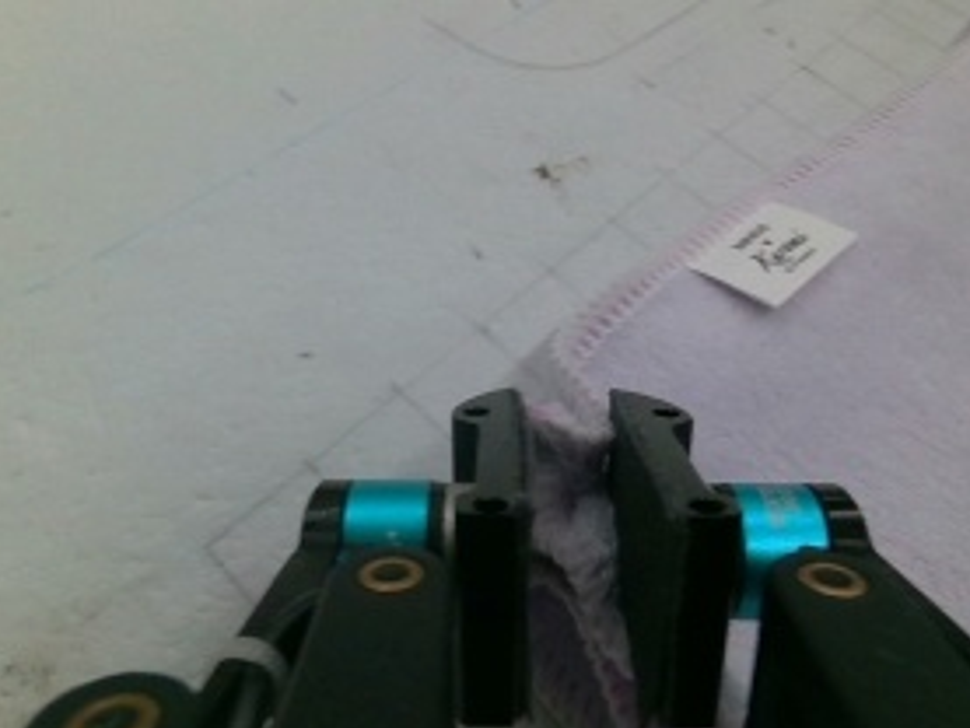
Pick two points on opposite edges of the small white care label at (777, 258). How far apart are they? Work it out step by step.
Actual size ~ 1.8 cm
Edges: (742, 218), (800, 284)
Apparent size = sqrt((800 - 742)**2 + (284 - 218)**2) = 88 px
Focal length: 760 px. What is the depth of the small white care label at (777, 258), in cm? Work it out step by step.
Distance = focal length * actual size / apparent size = 760 * 1.8 / 88 = 15.5 cm
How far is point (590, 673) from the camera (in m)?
0.091
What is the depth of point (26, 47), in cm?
15.7
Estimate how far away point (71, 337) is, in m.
0.125
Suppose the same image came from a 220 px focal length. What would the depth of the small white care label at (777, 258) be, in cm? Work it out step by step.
Distance = focal length * actual size / apparent size = 220 * 1.8 / 88 = 4.5 cm
